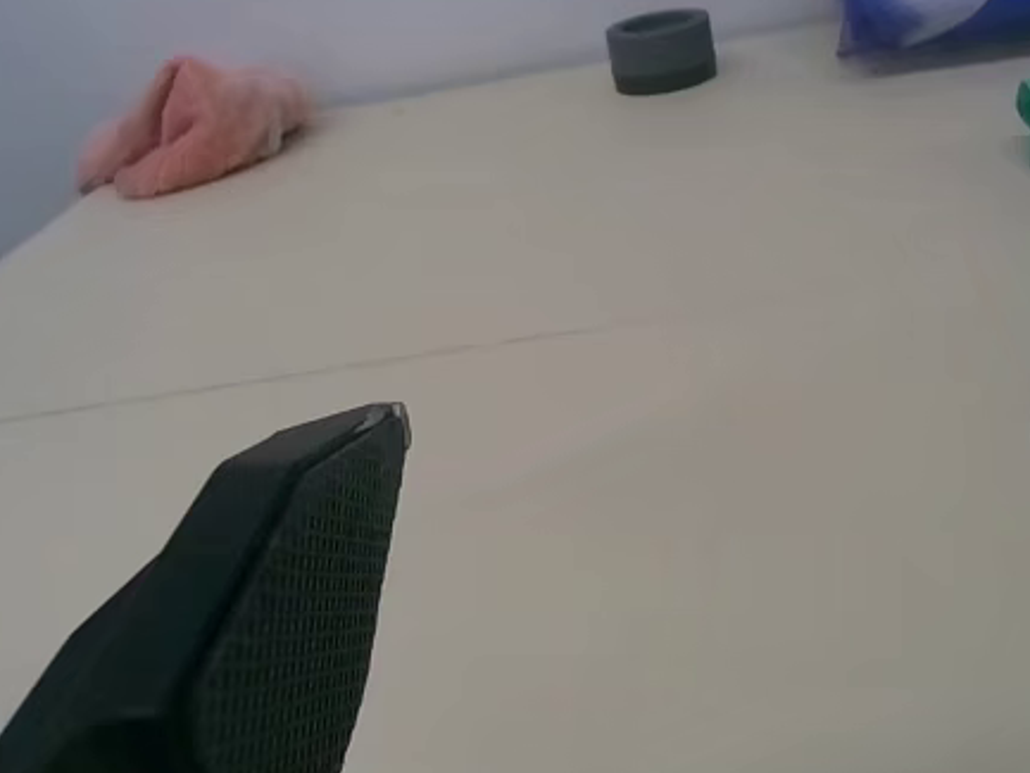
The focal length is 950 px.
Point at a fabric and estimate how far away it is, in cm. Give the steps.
Location: (203, 124)
Opposite edges: (79, 167), (292, 78)
Size in pixels = √((292 - 79)² + (167 - 78)²) = 231 px
Actual size ≈ 14.5 cm
Depth = focal length · actual size / size in pixels = 950 · 14.5 / 231 = 59.6 cm
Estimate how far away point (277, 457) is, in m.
0.079
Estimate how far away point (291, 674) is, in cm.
7.1
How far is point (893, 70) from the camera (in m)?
0.508
